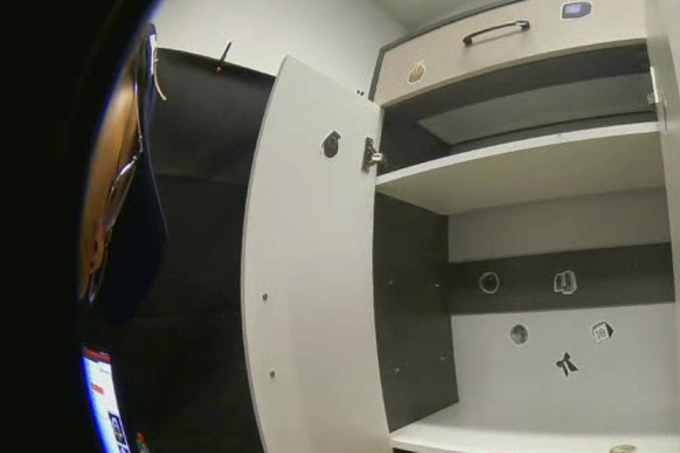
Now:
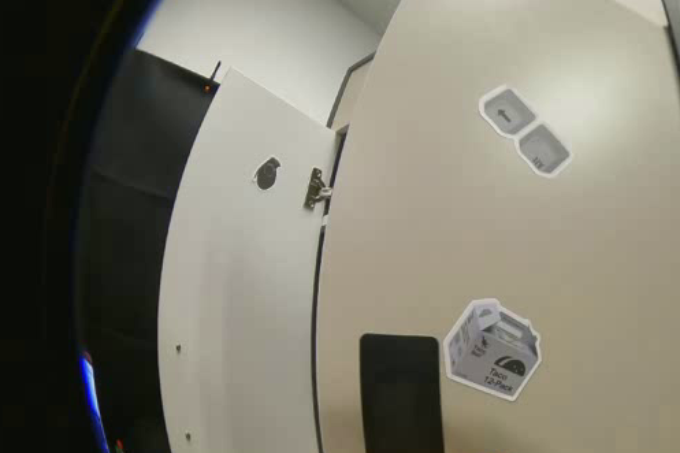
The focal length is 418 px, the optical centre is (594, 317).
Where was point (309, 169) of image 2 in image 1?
[363, 138]
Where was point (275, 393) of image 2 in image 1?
[345, 324]
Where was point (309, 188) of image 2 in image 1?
[364, 154]
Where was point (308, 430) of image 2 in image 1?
[369, 354]
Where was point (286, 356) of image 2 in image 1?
[353, 293]
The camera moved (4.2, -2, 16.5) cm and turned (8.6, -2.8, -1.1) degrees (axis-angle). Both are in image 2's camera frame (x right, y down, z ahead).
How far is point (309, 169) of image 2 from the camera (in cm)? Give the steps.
In image 1: (363, 138)
Lens distortion: too large to triangulate
Depth by eye ≈ 41.0 cm
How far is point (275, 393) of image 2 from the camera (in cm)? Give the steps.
In image 1: (345, 324)
Lens distortion: too large to triangulate
Depth by eye ≈ 36.8 cm
